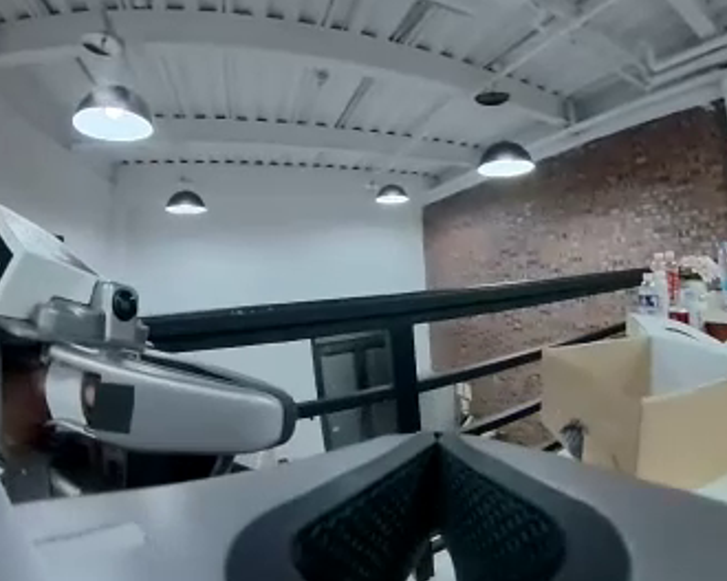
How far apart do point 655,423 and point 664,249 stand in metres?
3.210

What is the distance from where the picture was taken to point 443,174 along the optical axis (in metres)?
5.900

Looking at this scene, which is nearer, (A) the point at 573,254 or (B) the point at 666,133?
(B) the point at 666,133

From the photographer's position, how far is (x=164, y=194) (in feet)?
16.619

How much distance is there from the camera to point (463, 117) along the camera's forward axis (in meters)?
3.770

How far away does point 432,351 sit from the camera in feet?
21.756

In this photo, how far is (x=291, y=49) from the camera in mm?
2173

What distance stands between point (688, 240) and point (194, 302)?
252.59 inches

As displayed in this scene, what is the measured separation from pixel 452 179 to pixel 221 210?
385.1 centimetres

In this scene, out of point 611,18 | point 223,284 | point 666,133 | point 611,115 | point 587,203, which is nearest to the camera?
point 611,18

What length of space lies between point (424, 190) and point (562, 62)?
4.032 m

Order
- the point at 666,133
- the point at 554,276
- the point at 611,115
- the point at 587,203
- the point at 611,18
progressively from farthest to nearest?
1. the point at 554,276
2. the point at 587,203
3. the point at 611,115
4. the point at 666,133
5. the point at 611,18

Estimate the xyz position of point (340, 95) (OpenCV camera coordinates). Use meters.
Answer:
(-0.325, -2.108, 3.366)

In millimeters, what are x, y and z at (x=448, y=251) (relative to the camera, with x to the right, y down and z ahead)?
(1502, -694, 5807)

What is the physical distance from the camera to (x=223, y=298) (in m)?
5.428

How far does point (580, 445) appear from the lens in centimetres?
35.8

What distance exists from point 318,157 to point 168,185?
8.062 ft

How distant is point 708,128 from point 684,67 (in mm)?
595

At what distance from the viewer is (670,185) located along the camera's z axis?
2104mm

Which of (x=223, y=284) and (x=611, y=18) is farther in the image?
(x=223, y=284)

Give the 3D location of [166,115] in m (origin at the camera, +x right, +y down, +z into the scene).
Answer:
(-2.409, -1.986, 3.546)

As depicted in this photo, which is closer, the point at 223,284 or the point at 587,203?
the point at 587,203

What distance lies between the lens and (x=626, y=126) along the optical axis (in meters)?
2.405
